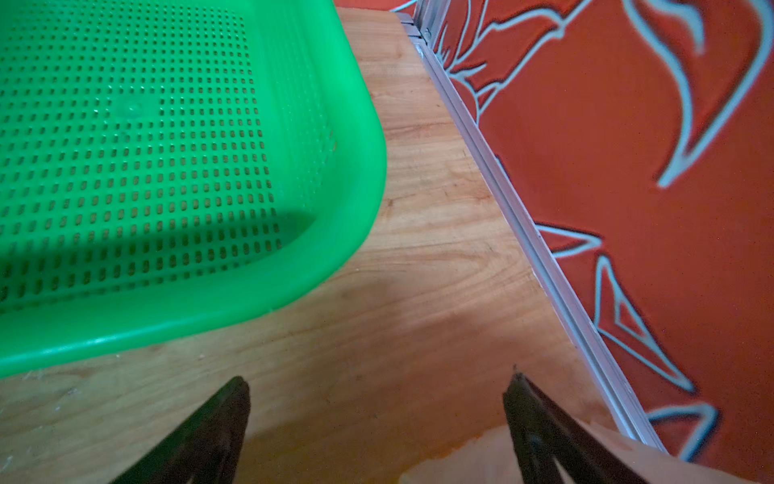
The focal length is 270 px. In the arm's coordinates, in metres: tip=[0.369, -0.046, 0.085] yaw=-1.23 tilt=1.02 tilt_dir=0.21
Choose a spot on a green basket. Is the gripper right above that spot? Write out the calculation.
Green basket: at (194, 153)
Where the gripper would land: (353, 397)
Gap right in the image ~ -0.124 m
Gap up in the image ~ 0.140 m
Image right, in the arm's axes = (cos(yaw), sin(yaw)) = (cos(-1.23), sin(-1.23)) = (0.334, -0.942)
Image up, in the arm's axes = (-sin(yaw), cos(yaw)) = (0.942, 0.334)
Move = gap right * image right + gap up * image up = -0.124 * (0.334, -0.942) + 0.140 * (0.942, 0.334) = (0.090, 0.164) m
New position = tip + move = (0.369, -0.046) + (0.090, 0.164) = (0.459, 0.118) m
Length of the move = sqrt(0.090**2 + 0.164**2) = 0.187 m
Lined up (within 0.02 m)? 0.187 >= 0.02, so no
